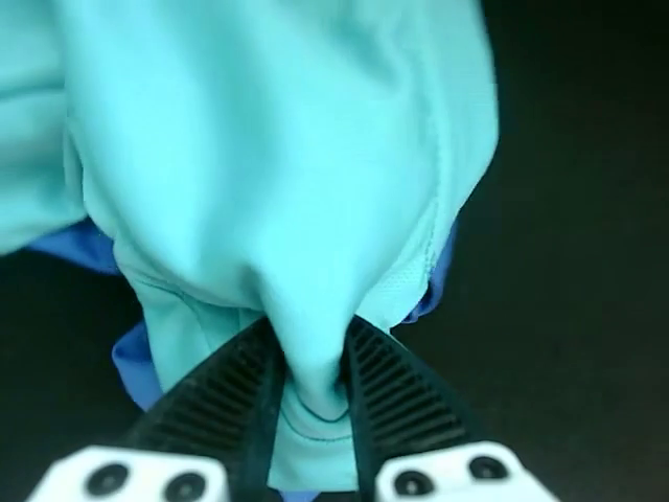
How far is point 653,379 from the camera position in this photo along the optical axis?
205 millimetres

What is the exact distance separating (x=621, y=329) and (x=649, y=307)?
0.015m

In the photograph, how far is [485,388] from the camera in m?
0.208

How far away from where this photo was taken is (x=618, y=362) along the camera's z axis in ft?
0.672

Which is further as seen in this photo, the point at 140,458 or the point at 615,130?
the point at 615,130

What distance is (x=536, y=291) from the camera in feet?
0.665

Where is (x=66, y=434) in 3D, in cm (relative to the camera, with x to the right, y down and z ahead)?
(-11.7, 8.4, 21.3)

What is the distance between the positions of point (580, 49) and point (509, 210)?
70 mm

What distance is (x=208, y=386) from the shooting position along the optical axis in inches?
3.84

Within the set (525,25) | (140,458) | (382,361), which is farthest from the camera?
(525,25)

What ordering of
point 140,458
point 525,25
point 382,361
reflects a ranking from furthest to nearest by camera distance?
point 525,25, point 382,361, point 140,458

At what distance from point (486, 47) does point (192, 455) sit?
0.181 meters

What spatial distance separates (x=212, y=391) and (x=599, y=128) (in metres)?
0.183

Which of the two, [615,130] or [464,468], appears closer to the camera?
[464,468]

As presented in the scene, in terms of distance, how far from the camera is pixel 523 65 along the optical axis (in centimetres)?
19.3

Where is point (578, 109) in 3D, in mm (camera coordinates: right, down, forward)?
(101, -55, 194)

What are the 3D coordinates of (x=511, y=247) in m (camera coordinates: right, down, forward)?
(0.077, 0.001, 0.201)

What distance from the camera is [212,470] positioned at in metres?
0.074

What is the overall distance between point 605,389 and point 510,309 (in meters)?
0.055

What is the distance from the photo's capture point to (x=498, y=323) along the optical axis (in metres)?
0.205

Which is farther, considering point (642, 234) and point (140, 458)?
point (642, 234)

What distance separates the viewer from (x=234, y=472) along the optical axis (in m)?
0.079

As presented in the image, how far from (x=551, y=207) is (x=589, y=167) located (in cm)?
2.2
